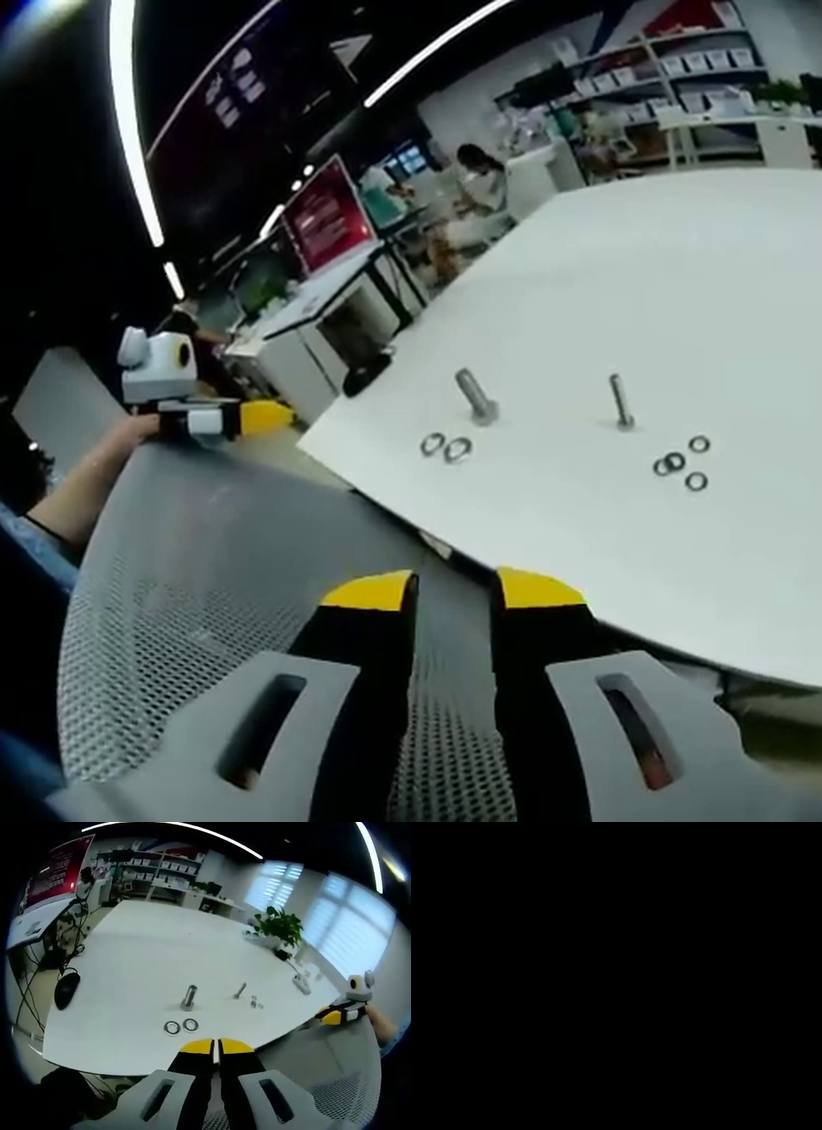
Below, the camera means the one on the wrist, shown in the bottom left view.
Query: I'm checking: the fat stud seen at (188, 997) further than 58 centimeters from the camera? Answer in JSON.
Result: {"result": false}
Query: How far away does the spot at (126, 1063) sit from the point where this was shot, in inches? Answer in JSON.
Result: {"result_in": 6.8}
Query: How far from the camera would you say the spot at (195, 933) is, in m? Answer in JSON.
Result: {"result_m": 0.711}
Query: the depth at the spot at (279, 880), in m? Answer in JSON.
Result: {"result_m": 2.555}
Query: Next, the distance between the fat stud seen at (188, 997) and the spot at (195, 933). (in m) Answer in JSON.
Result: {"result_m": 0.501}
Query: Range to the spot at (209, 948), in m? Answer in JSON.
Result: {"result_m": 0.624}
